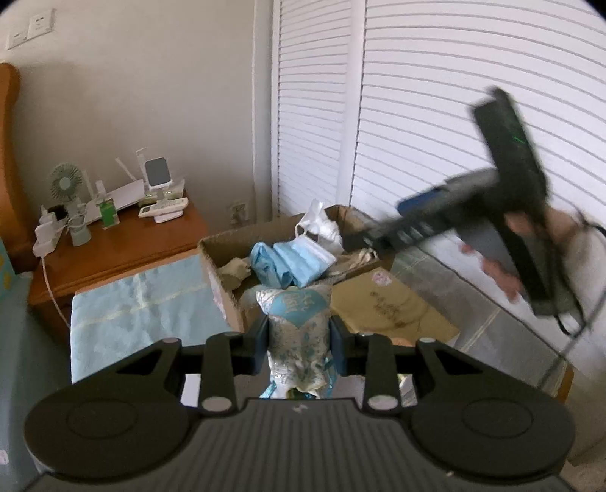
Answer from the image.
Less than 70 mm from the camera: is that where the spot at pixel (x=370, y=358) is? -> No.
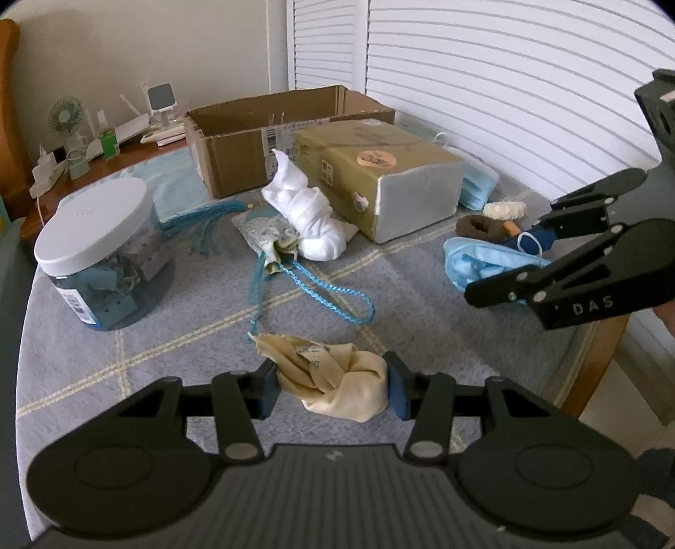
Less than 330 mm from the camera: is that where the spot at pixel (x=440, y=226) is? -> Yes.
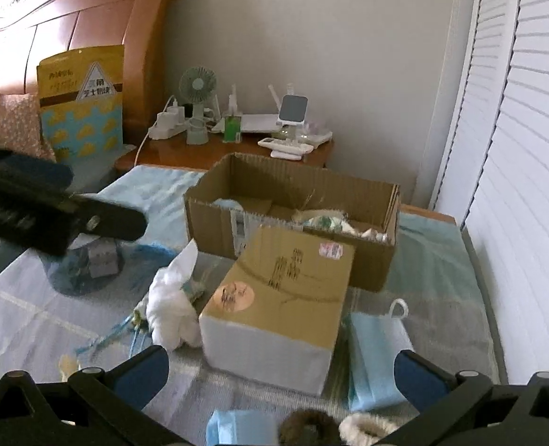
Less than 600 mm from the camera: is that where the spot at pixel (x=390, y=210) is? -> Yes.
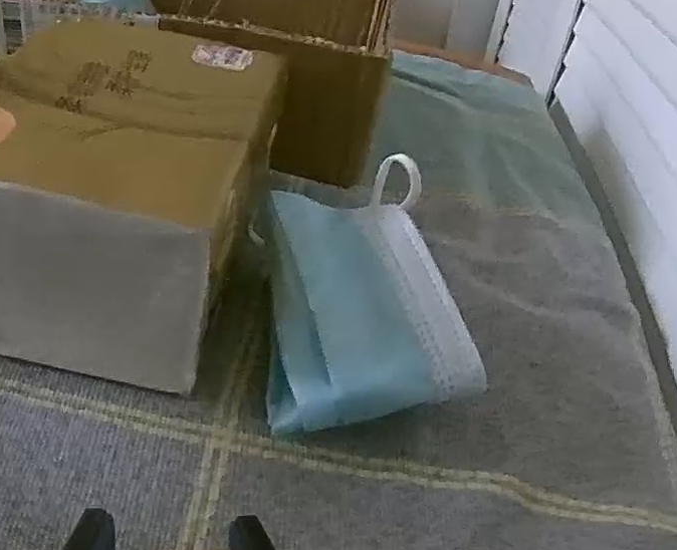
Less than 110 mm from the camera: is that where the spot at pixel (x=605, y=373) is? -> No.
